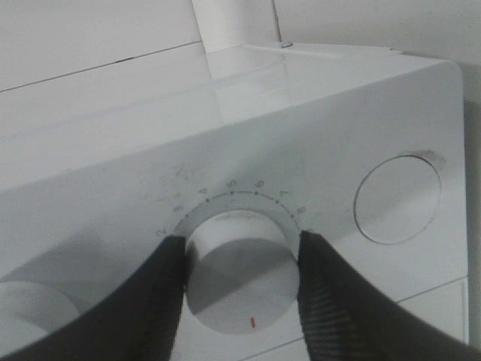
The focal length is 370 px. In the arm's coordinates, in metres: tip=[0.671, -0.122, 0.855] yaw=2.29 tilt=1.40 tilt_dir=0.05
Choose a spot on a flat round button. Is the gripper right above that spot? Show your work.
Flat round button: pixel (397, 198)
Where the gripper would land: (240, 263)
Offset right in the image ≈ -0.008 m (measured parallel to the ground, though from here the point appears right of the landing spot)
Offset up in the image ≈ -0.010 m (measured parallel to the ground, though from here the point appears above the landing spot)
Image right, in the arm's axes = (cos(yaw), sin(yaw)) = (cos(2.29), sin(2.29)) = (-0.659, 0.752)
Image up, in the arm's axes = (-sin(yaw), cos(yaw)) = (-0.752, -0.659)
Move = offset right * image right + offset up * image up = -0.008 * (-0.659, 0.752) + (-0.010) * (-0.752, -0.659) = (0.013, 0.001) m
New position = tip + move = (0.671, -0.122) + (0.013, 0.001) = (0.684, -0.121) m
Distance to move = sqrt(0.013^2 + 0.001^2) = 0.013 m
Lined up (within 0.02 m)? 0.013 < 0.02, so yes
